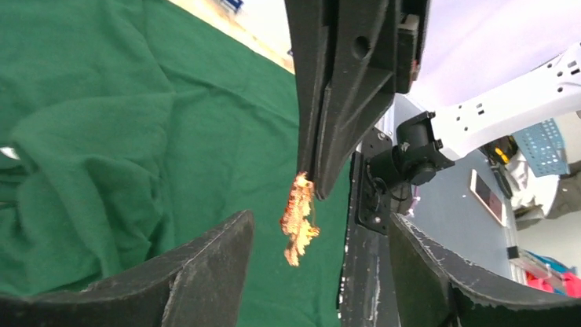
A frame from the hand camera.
Input: In the left-right direction, how far is the green cloth at x=148, y=112 from the fingers? Roughly is fine.
Output: left 155 mm
Input: Teleop check — nudging the hand 73 mm forward, would it still be short of the green cloth at x=148, y=112? Write 1 for yes and 0 for no.
Output: 1
